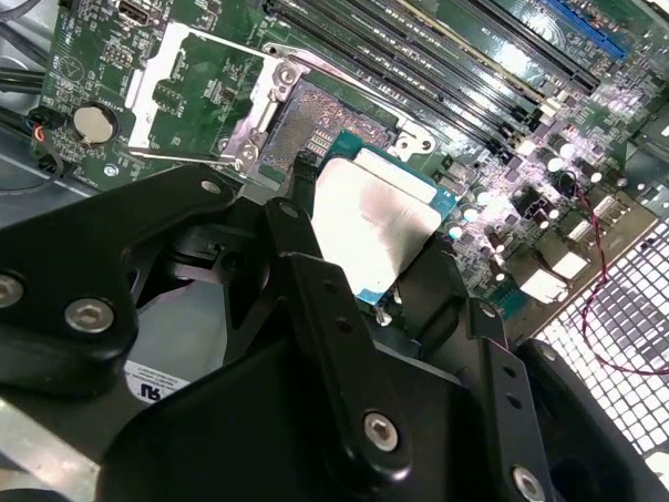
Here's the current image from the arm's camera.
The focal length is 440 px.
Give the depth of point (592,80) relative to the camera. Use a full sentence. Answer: Point (592,80) appears at a camera distance of 215 millimeters.
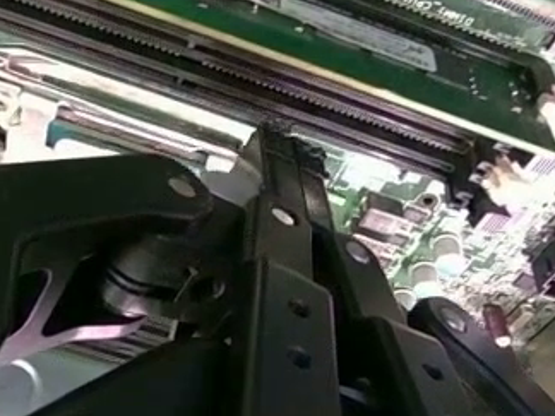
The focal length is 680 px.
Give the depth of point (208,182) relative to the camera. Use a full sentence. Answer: Point (208,182) appears at a camera distance of 127 millimeters.
